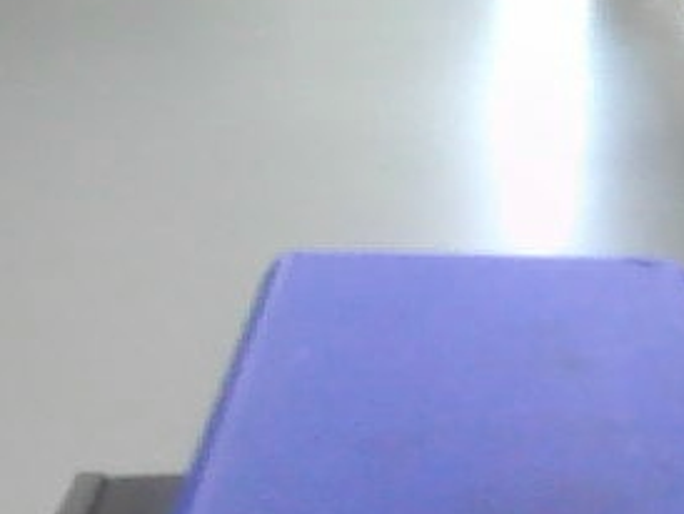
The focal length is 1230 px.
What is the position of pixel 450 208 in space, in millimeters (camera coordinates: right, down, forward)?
(205, -94, 2313)

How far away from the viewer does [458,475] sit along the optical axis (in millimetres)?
84

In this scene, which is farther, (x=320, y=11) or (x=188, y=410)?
(x=320, y=11)

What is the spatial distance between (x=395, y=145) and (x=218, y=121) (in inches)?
15.93

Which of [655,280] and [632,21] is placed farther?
[632,21]

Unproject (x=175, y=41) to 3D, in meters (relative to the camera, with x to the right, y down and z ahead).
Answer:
(-0.411, -0.542, 3.105)

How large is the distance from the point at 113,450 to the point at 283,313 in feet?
5.55

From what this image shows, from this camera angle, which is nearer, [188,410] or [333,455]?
[333,455]

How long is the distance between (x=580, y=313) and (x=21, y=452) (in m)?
1.73

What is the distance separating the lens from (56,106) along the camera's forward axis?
2773 millimetres

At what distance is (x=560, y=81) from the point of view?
2.84 meters

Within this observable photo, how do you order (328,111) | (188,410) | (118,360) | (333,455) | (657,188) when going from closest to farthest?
1. (333,455)
2. (188,410)
3. (118,360)
4. (657,188)
5. (328,111)

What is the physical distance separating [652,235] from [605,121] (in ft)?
1.68

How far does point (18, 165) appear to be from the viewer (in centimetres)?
251.5

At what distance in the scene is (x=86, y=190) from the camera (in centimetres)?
242.5

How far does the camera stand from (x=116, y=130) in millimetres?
2654

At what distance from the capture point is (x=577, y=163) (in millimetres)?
2471

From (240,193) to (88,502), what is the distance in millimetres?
2306

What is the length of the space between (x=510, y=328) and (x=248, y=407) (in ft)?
0.07

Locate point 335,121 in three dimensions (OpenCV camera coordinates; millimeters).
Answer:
(-14, -299, 2680)

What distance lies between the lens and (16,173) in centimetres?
249.4

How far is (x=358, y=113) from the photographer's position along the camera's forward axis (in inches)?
106.41

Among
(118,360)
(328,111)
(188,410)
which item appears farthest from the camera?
(328,111)
